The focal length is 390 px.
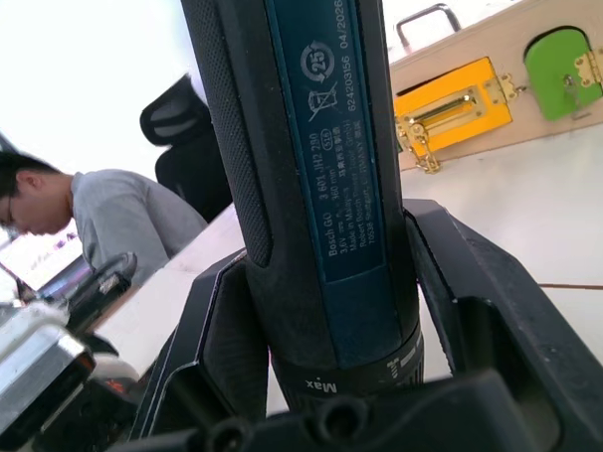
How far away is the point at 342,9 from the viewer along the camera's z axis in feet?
0.191

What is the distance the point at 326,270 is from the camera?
71mm

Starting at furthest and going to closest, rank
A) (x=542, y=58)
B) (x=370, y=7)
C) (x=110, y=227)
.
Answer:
(x=110, y=227), (x=542, y=58), (x=370, y=7)

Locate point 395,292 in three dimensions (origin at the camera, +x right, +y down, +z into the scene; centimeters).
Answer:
(1.9, 1.3, 7.7)

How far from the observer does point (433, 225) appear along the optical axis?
0.231 ft

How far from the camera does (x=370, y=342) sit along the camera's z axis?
0.079 m

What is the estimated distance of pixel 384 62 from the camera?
0.064 metres

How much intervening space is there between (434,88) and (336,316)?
0.375 m

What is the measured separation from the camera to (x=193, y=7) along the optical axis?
0.196 feet

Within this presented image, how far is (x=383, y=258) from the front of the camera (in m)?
0.074

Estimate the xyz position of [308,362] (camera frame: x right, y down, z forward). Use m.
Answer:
(0.001, 0.028, 0.080)

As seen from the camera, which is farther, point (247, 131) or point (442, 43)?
point (442, 43)

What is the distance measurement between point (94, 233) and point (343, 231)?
3.214 feet

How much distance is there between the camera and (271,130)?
61 mm

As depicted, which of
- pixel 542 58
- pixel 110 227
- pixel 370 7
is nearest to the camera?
pixel 370 7

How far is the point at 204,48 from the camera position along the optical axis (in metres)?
0.060

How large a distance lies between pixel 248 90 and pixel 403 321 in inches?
2.13

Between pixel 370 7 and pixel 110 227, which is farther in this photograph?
pixel 110 227

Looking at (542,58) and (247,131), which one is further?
(542,58)

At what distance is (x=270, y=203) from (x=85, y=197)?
3.270 feet

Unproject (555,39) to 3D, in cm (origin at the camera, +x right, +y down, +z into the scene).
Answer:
(21.3, -15.7, 32.2)
